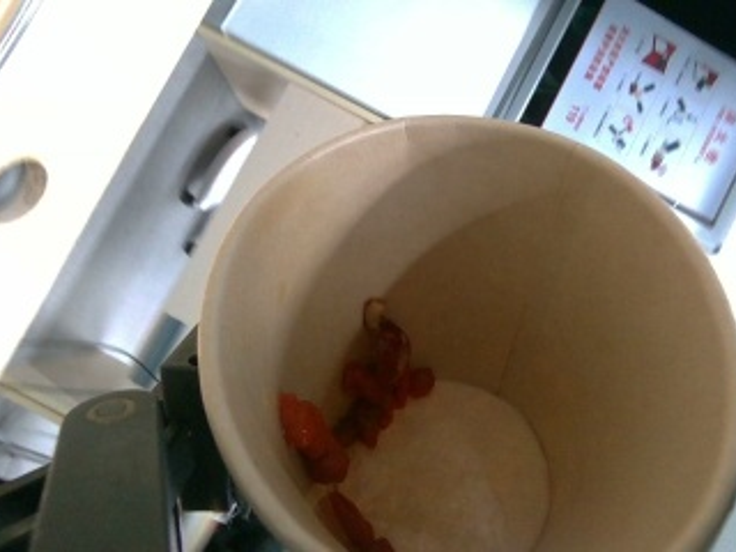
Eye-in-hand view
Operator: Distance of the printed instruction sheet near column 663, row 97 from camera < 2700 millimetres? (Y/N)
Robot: Y
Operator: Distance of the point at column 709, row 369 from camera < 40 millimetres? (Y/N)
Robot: N
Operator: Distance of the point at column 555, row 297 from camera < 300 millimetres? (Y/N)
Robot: Y
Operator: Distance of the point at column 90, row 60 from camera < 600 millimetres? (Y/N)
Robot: Y
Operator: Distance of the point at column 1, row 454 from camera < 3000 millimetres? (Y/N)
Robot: Y
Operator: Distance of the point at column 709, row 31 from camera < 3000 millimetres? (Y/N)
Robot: Y
